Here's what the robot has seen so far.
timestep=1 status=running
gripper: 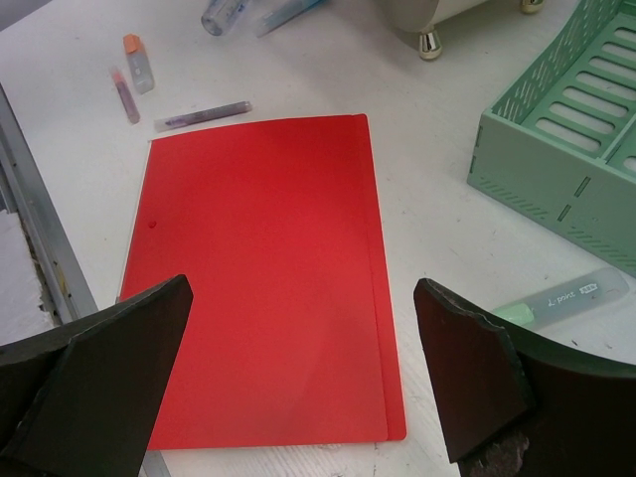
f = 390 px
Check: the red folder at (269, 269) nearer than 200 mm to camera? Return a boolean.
False

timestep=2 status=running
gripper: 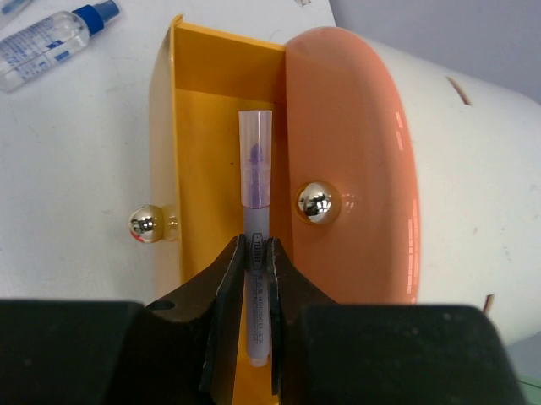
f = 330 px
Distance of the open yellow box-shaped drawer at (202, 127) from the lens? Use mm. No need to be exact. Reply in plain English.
Approximately 242 mm.

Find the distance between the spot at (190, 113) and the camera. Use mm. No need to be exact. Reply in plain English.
Its depth is about 238 mm.

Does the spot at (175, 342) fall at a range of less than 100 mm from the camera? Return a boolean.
True

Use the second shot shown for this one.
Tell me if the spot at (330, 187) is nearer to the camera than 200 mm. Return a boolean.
True

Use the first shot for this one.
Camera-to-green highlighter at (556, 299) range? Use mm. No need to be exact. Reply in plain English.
Estimated at 284 mm.

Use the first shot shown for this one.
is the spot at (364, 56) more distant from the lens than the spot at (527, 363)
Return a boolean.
True

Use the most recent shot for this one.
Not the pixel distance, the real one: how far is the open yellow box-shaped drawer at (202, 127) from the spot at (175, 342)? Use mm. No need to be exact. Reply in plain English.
roughly 212 mm

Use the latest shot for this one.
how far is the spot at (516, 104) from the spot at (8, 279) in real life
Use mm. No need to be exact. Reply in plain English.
roughly 398 mm

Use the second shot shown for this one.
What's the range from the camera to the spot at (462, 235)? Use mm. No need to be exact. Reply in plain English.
I'd say 145 mm.

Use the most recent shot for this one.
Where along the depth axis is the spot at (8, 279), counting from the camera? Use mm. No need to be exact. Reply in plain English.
268 mm from the camera.

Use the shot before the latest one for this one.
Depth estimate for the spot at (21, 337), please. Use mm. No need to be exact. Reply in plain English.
Close to 377 mm.

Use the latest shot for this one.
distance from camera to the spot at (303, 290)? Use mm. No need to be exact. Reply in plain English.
I'd say 86 mm.

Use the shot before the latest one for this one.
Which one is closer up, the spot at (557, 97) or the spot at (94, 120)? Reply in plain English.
the spot at (557, 97)

